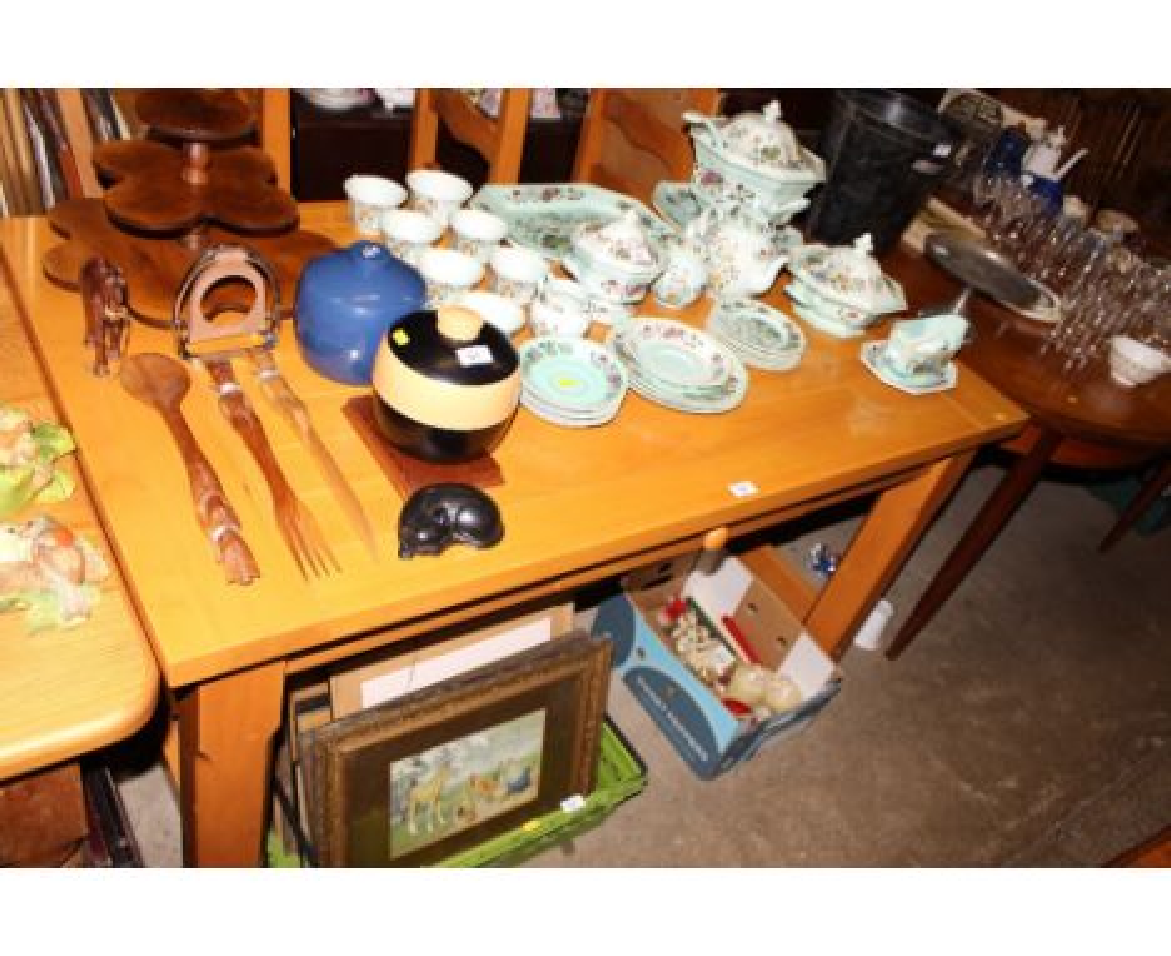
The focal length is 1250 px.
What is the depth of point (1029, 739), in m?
2.50
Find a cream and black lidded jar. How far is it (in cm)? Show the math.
Position in the image: (446, 384)
Edges: (439, 461), (451, 306)
Size in the image = sqrt((451 - 439)^2 + (461 - 306)^2) = 155 px
True size ≈ 17.8 cm
Distance from the camera = focal length * true size / size in the image = 1250 * 17.8 / 155 = 143.5 cm
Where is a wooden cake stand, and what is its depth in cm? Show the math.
Position in the image: (183, 203)
Edges: (46, 254), (273, 178)
Size in the image = sqrt((273 - 46)^2 + (254 - 178)^2) = 239 px
True size ≈ 31.4 cm
Distance from the camera = focal length * true size / size in the image = 1250 * 31.4 / 239 = 164.2 cm
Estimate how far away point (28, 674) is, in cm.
125.1
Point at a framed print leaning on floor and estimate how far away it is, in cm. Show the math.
Position in the image: (459, 759)
Edges: (314, 829), (606, 686)
Size in the image = sqrt((606 - 314)^2 + (829 - 686)^2) = 325 px
True size ≈ 45.9 cm
Distance from the camera = focal length * true size / size in the image = 1250 * 45.9 / 325 = 176.5 cm
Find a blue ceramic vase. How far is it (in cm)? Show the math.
Position in the image: (354, 309)
Edges: (314, 369), (389, 254)
Size in the image = sqrt((389 - 314)^2 + (369 - 254)^2) = 137 px
True size ≈ 16.8 cm
Distance from the camera = focal length * true size / size in the image = 1250 * 16.8 / 137 = 153.3 cm
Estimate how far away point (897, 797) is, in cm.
228.0
